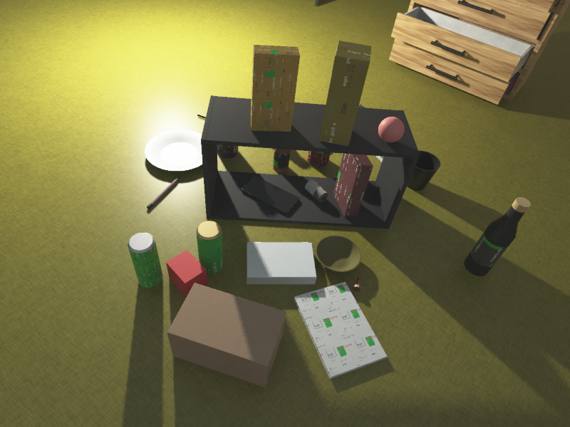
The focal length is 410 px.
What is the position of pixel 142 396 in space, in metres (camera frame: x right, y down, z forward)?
(-0.261, 0.334, 0.744)

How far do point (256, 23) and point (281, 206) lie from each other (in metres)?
1.218

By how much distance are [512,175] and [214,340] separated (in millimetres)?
1082

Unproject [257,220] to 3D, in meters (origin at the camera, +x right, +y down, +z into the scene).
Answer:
(-0.072, 0.020, 1.062)

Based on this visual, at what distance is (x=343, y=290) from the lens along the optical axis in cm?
92.8

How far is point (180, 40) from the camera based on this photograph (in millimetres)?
1728

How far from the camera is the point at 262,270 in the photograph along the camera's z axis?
924 millimetres

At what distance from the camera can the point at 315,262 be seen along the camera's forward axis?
988 mm

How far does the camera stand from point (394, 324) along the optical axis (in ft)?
2.925

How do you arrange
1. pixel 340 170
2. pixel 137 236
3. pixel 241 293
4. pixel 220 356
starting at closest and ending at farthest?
pixel 220 356
pixel 137 236
pixel 241 293
pixel 340 170

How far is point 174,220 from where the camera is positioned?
1.038m

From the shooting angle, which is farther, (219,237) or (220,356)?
(219,237)

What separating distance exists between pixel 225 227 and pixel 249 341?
0.375 meters

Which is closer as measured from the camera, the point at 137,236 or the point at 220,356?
the point at 220,356

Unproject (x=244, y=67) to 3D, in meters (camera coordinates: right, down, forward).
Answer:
(-0.160, -0.583, 1.622)

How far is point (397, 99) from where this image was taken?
1558 millimetres

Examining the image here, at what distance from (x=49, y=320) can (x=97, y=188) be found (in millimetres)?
388

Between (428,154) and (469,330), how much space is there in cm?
52.2

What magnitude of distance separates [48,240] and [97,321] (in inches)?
10.43

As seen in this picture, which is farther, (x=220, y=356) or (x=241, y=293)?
(x=241, y=293)

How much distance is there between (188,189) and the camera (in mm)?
1120

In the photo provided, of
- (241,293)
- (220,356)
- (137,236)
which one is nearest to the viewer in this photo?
(220,356)

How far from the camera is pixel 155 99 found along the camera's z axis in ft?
4.622
